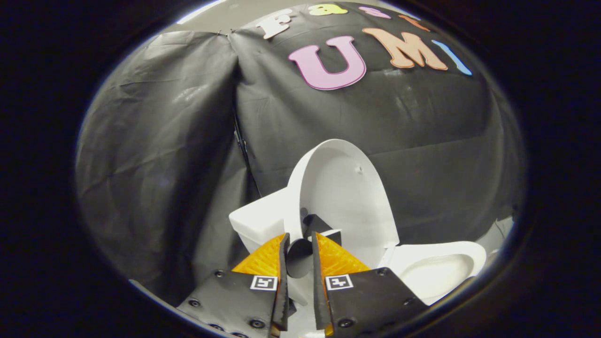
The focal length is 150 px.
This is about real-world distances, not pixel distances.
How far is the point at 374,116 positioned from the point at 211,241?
0.753 meters

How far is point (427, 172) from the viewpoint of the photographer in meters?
0.443

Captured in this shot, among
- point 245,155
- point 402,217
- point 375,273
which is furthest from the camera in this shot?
point 245,155

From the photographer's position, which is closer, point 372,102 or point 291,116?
point 372,102

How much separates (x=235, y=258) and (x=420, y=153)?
77.7 centimetres

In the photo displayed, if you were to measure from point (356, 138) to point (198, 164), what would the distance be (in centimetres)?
57.5

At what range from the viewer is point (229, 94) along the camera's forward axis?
1.793ft

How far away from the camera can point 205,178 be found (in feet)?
1.571

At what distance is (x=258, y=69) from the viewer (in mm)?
551

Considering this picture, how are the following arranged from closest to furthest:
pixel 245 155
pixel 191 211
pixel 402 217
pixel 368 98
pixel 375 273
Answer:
pixel 375 273, pixel 191 211, pixel 368 98, pixel 402 217, pixel 245 155

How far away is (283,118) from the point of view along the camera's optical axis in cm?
59.1

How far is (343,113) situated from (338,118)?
0.093 ft

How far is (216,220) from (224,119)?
47.0 cm

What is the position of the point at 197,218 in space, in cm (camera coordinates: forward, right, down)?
(41.2, -36.2, 17.1)

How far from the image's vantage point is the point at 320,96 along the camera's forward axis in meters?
0.515

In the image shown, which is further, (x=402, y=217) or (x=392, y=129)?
(x=402, y=217)

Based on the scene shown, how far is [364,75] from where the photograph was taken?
42.0 centimetres

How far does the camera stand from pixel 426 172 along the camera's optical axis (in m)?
0.443

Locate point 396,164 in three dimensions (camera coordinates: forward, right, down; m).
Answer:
(0.483, 0.333, -0.046)

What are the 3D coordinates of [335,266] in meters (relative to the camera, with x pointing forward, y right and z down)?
(0.082, 0.020, 0.069)

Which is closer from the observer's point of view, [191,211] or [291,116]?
[191,211]

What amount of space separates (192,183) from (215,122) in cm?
28.8

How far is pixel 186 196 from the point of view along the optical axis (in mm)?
396
